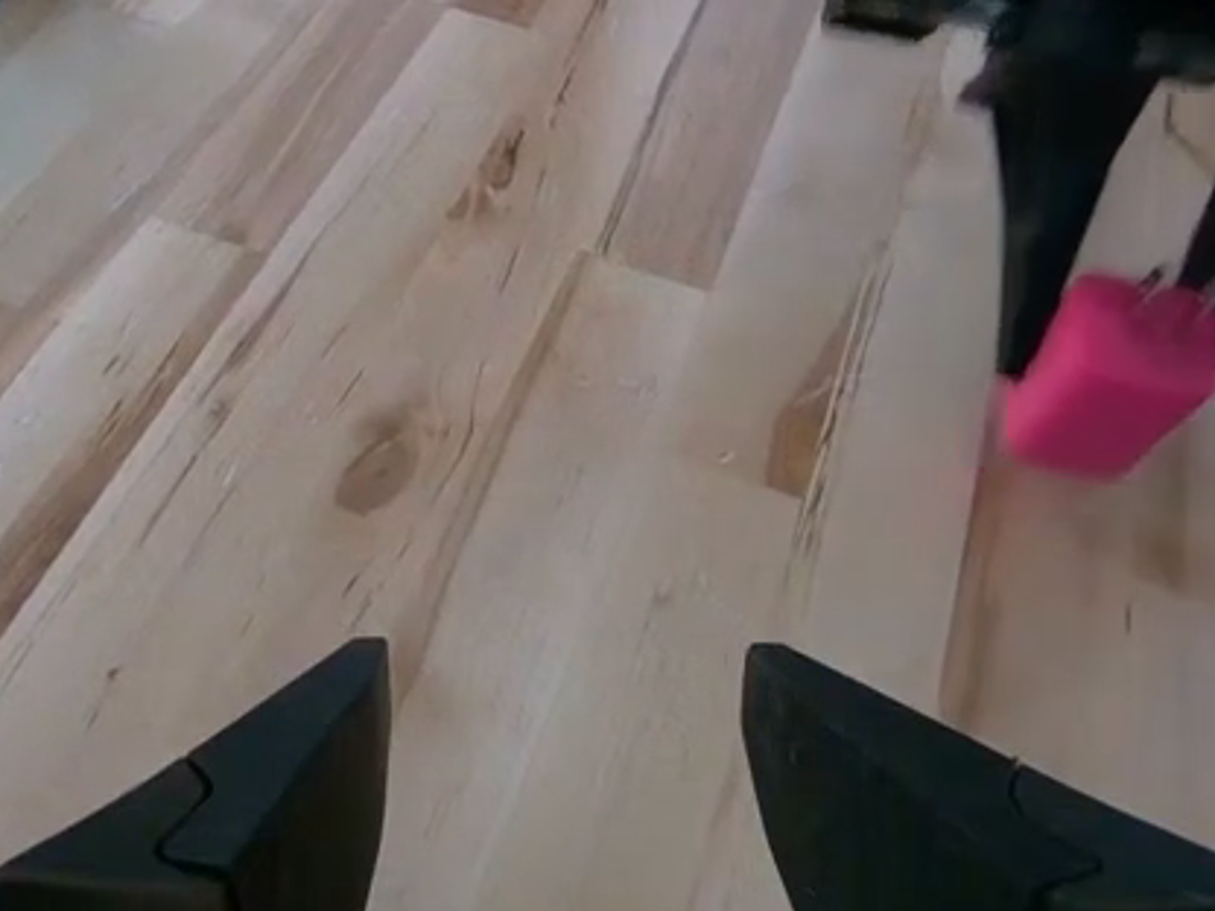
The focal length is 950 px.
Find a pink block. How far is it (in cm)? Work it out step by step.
Pixel: (1122, 378)
Edge pixels: (1064, 471), (1173, 288)
Size in the image = √((1173 − 1064)² + (471 − 288)²) = 213 px
Actual size ≈ 5.1 cm
Distance from the camera = focal length × actual size ÷ size in the image = 950 × 5.1 ÷ 213 = 22.7 cm
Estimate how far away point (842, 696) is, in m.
0.09
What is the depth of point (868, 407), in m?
0.28
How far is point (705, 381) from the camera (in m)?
0.28
